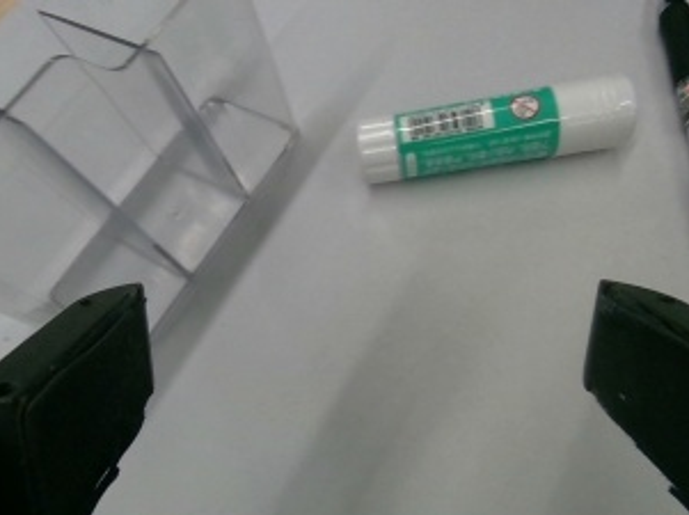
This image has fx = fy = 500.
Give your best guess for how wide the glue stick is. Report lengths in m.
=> 0.025
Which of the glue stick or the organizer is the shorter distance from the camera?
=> organizer
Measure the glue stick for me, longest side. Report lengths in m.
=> 0.095
